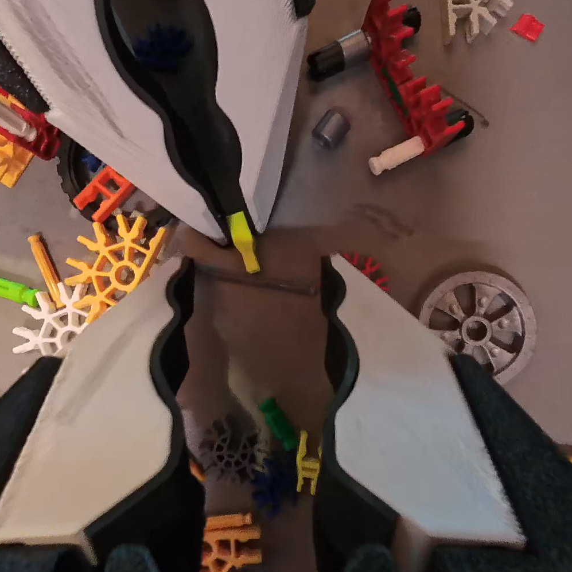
Operator: Is the spot at pixel 481,524 at a shallower depth than the spot at pixel 295,355? Answer yes or no.
Robot: Yes.
Operator: Next: the spot at pixel 221,58 or the spot at pixel 288,233, which is closer to the camera?
Robot: The spot at pixel 221,58.
Operator: Next, the distance between the spot at pixel 481,524 and the spot at pixel 295,355. In millimetres, please.
Robot: 96 mm.
Operator: Which is farther out, the spot at pixel 452,473 or the spot at pixel 311,227?
Robot: The spot at pixel 311,227.
Operator: What's the as-the-crow-flies distance from the spot at pixel 452,473 to the spot at pixel 210,46? In millimetres, please.
Robot: 100 mm.
